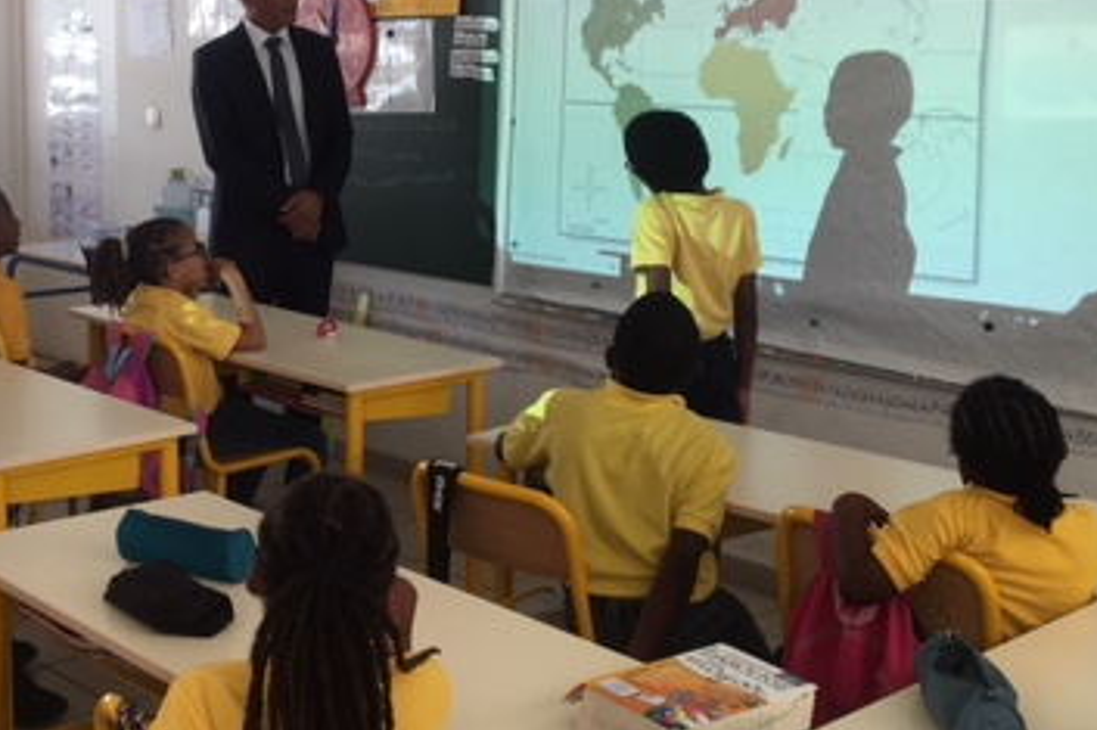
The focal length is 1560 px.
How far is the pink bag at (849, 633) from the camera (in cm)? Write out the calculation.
Endpoints: (825, 513), (825, 725)
Physical size ≈ 31.8 cm
Size in pixels = 725 − 513 = 212 px
Depth = focal length × physical size ÷ size in pixels = 1560 × 31.8 ÷ 212 = 234.0 cm
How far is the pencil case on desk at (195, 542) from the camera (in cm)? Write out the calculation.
Endpoints: (116, 533), (256, 560)
Physical size ≈ 22.0 cm
Size in pixels = √((256 − 116)² + (560 − 533)²) = 143 px
Depth = focal length × physical size ÷ size in pixels = 1560 × 22.0 ÷ 143 = 240.0 cm
